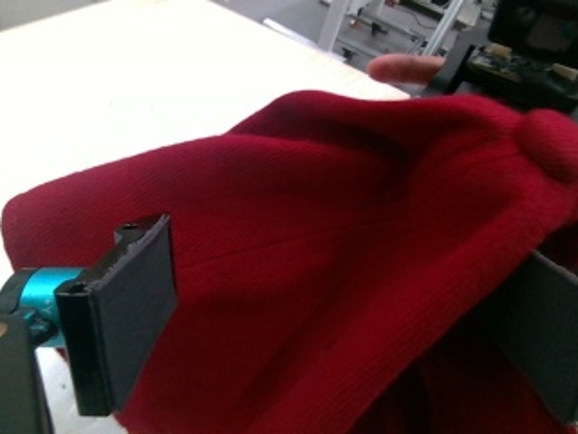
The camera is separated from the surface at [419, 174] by 10 cm.
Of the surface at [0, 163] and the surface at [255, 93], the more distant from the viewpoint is the surface at [255, 93].
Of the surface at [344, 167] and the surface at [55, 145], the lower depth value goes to the surface at [344, 167].
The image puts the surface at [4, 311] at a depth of 7 cm.
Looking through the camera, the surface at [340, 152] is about 11 cm away.
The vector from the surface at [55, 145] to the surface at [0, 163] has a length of 4 cm.
